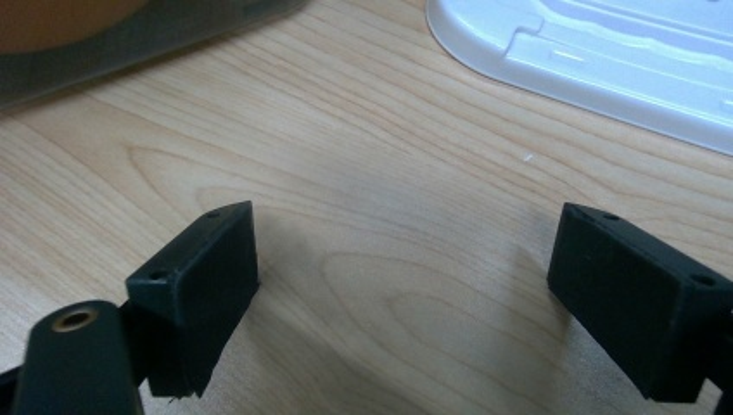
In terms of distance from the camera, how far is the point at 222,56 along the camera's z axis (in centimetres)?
14.2

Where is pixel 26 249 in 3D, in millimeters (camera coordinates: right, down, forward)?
(-97, 12, 106)

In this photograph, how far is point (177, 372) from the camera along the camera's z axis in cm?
6.1

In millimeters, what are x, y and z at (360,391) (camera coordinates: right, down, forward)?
(-1, 44, 89)

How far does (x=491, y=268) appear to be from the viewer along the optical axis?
102mm

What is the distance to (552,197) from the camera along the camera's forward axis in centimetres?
11.2

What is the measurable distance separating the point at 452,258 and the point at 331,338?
39 millimetres

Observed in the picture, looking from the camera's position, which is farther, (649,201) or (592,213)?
(649,201)

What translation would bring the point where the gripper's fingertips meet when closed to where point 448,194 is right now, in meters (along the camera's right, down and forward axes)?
(0.016, -0.010, 0.001)

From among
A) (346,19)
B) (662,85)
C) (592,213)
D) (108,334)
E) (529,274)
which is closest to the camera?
(108,334)

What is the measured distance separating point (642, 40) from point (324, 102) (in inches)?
4.54

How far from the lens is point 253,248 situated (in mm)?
88

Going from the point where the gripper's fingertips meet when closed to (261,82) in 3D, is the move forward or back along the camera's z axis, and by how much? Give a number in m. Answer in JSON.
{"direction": "forward", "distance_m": 0.023}

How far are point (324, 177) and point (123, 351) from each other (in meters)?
0.07

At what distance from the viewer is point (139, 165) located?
0.392ft

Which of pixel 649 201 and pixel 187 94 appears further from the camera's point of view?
pixel 187 94

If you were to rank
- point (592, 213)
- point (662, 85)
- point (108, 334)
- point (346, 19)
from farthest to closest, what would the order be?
point (346, 19) > point (662, 85) > point (592, 213) > point (108, 334)

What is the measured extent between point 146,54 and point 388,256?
0.386ft

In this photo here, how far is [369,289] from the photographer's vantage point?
0.10 metres

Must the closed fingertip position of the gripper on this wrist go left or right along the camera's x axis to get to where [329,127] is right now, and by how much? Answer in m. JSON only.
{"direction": "left", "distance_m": 0.021}

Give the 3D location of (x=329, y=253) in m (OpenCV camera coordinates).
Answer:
(-0.010, 0.013, 0.105)

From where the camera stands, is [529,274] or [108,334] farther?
[529,274]

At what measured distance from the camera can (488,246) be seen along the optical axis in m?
0.10

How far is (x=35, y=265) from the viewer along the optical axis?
10.4 cm

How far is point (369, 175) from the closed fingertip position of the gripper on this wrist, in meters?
0.02

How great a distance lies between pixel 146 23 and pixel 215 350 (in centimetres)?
12.5
